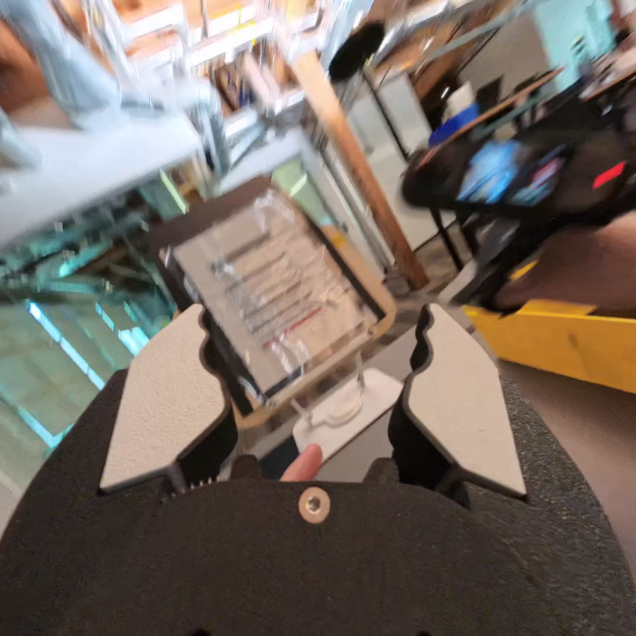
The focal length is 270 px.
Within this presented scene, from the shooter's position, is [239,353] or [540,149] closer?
[540,149]

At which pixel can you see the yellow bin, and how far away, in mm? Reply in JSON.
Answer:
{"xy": [550, 344], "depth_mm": 324}

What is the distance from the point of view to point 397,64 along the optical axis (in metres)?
4.487

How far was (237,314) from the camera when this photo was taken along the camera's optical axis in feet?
1.463

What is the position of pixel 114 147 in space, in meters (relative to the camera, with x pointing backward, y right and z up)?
(-2.294, -1.753, 1.462)

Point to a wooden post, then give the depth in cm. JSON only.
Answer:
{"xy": [358, 165], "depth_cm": 287.2}

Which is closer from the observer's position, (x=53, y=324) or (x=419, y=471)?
(x=419, y=471)

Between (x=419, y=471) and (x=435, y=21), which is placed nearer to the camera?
(x=419, y=471)

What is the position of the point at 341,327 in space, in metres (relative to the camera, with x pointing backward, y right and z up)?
(-0.450, 0.040, -0.015)

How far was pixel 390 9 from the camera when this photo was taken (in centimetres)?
371.3

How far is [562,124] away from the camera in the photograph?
1.127m

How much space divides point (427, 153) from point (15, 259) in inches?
169.41

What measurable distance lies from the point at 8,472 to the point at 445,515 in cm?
383.4

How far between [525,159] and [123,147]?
313.3cm

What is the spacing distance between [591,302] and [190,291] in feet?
1.574

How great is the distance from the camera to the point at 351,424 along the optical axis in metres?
0.485

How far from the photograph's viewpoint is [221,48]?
224.1 centimetres

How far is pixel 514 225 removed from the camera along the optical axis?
0.579 feet

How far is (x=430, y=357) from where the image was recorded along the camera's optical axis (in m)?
0.090
